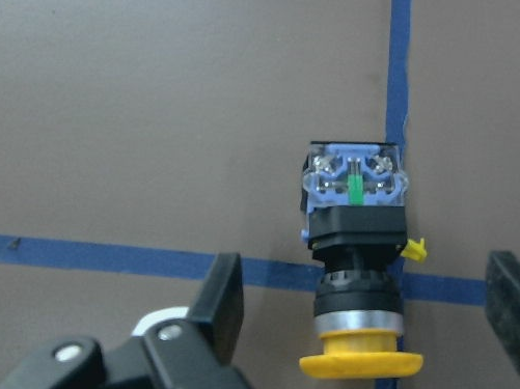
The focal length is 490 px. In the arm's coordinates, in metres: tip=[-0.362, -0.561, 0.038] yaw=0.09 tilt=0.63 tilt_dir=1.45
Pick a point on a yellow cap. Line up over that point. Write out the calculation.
Yellow cap: at (360, 354)
Where the gripper would land: (364, 273)
Error right in the image ~ -0.002 m
Error up in the image ~ -0.024 m
Image right, in the arm's axes = (cos(yaw), sin(yaw)) = (cos(0.09), sin(0.09)) = (0.996, 0.090)
Image up, in the arm's axes = (-sin(yaw), cos(yaw)) = (-0.090, 0.996)
Move = error right * image right + error up * image up = -0.002 * (0.996, 0.090) + (-0.024) * (-0.090, 0.996) = (0.000, -0.024) m
Goal = tip + move = (-0.362, -0.561) + (0.000, -0.024) = (-0.362, -0.585) m
Distance to move = sqrt(0.000**2 + (-0.024)**2) = 0.024 m
Already lined up (within 0.02 m)? 0.024 >= 0.02, so no
